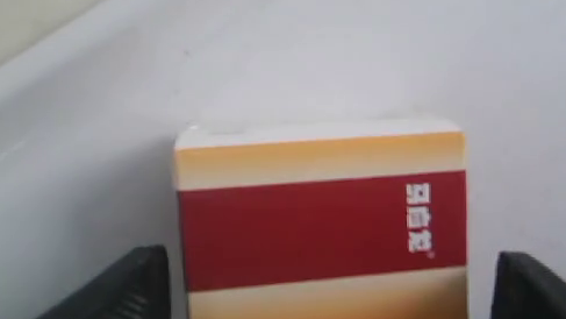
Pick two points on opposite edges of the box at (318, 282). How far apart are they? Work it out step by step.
Actual size ≈ 5.6 cm
Edge pixels: (188, 284), (465, 280)
Size in the image = sqrt((465 - 188)^2 + (284 - 280)^2) = 277 px
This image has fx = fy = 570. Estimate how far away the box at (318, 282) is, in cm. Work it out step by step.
Distance = focal length * actual size / size in the image = 570 * 5.6 / 277 = 11.5 cm
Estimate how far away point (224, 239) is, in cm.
11.2
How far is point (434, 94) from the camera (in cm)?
14.8
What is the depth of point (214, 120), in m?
0.142
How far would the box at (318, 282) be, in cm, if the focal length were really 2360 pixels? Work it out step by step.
Distance = focal length * actual size / size in the image = 2360 * 5.6 / 277 = 47.7 cm
